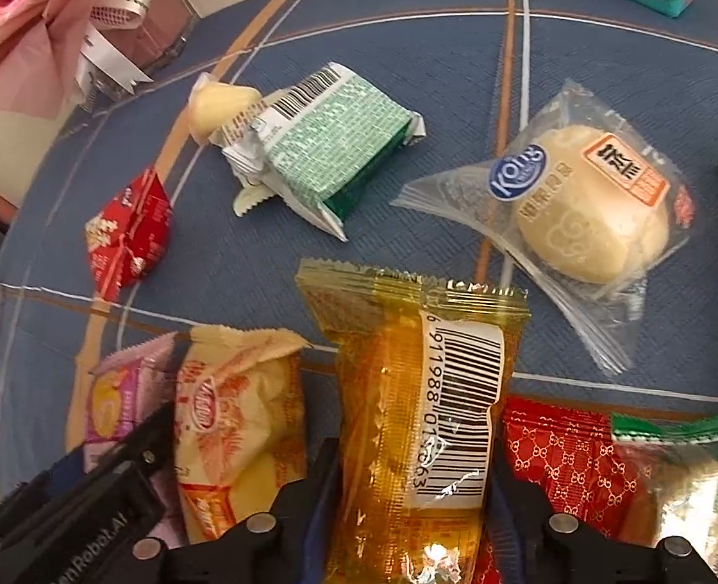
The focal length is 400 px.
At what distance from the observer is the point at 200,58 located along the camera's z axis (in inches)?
12.27

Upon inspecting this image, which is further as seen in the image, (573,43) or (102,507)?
(573,43)

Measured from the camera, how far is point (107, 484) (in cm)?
8.6

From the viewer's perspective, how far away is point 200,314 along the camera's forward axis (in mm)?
181

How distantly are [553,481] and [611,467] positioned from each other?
19 mm

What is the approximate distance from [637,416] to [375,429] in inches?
3.55

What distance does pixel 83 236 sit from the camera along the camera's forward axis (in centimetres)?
26.5

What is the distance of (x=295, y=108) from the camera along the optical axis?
0.504 feet

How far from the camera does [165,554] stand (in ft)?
0.203

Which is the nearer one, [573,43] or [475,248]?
[475,248]

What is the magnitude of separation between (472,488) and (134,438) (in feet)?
0.380

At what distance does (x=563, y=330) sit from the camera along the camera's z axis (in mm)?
123

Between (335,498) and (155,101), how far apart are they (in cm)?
37.3

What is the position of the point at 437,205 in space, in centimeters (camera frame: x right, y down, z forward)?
(2.1, -2.4, 10.4)

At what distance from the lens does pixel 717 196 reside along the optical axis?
0.115 m

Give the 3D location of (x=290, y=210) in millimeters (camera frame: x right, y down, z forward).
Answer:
(-33, -39, 184)

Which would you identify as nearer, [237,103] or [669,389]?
[669,389]

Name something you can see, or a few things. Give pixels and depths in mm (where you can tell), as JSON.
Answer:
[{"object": "red patterned pack", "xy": [561, 471], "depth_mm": 99}, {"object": "clear pastry bag", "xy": [586, 214]}, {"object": "jelly cup", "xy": [221, 102], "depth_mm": 205}, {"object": "barcode", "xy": [458, 417], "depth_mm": 90}]
